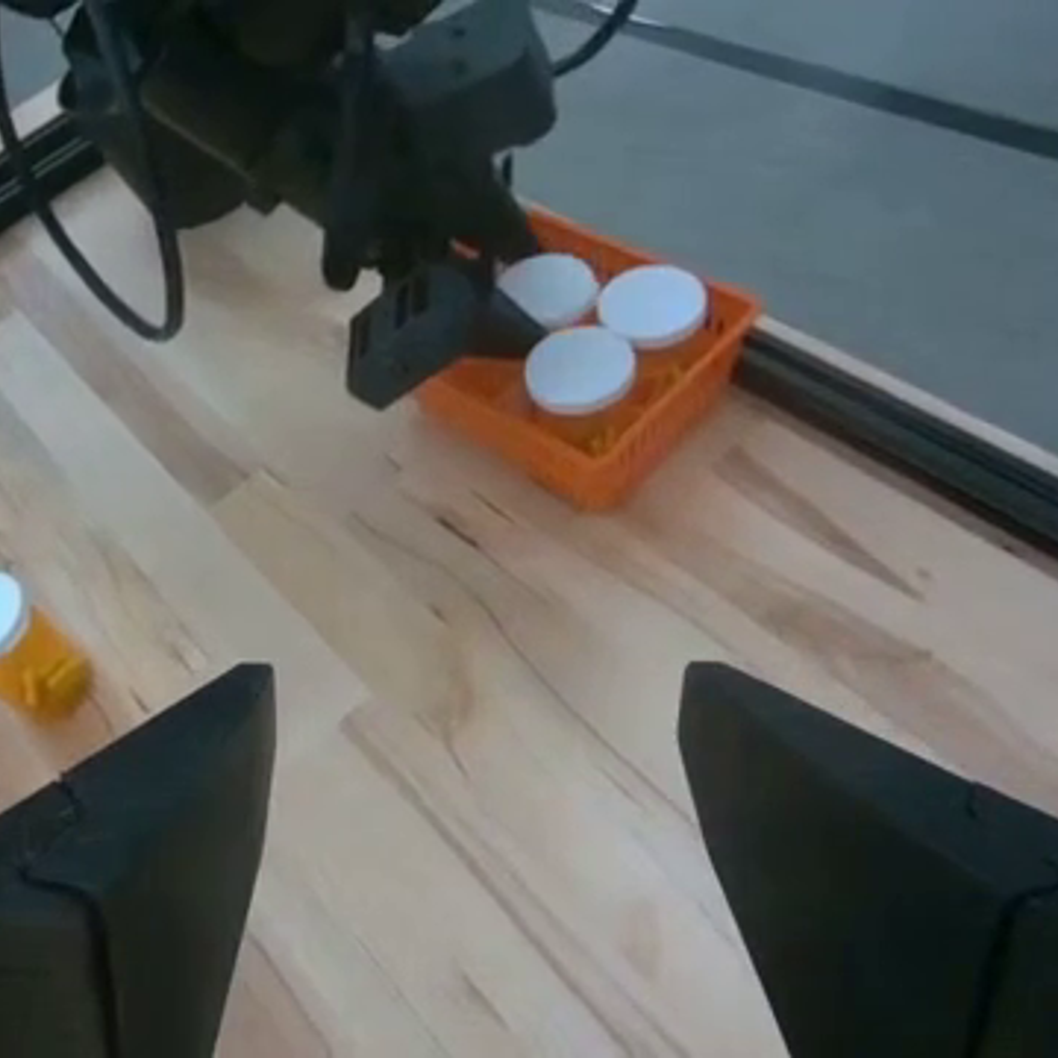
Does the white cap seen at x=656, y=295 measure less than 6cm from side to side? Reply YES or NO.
YES.

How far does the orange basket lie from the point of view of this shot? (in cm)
38.6cm.

